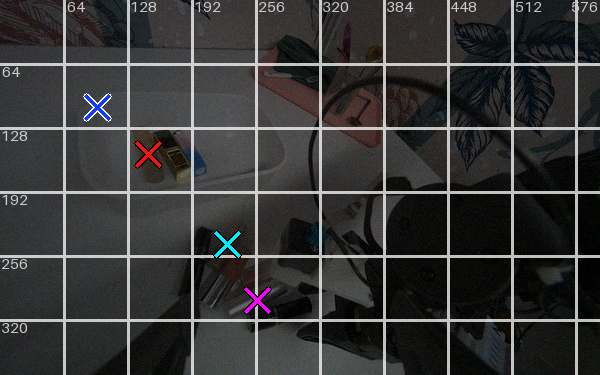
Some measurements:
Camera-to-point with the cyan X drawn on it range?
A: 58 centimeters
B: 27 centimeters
B: 27 centimeters
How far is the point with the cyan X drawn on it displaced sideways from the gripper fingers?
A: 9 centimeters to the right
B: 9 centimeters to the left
B: 9 centimeters to the left
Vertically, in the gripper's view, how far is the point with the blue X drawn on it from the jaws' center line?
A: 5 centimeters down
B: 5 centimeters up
B: 5 centimeters up
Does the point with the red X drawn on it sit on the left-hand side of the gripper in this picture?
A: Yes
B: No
A: Yes
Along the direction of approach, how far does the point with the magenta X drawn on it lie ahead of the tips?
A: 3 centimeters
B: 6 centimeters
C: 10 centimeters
C: 10 centimeters
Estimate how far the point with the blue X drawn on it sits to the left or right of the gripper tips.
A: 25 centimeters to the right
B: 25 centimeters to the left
B: 25 centimeters to the left
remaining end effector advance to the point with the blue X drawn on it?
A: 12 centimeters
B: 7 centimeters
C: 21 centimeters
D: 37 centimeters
C: 21 centimeters
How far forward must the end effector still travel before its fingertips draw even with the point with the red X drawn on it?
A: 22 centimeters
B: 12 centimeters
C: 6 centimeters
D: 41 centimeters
A: 22 centimeters
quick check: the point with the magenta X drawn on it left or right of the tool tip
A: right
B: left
B: left
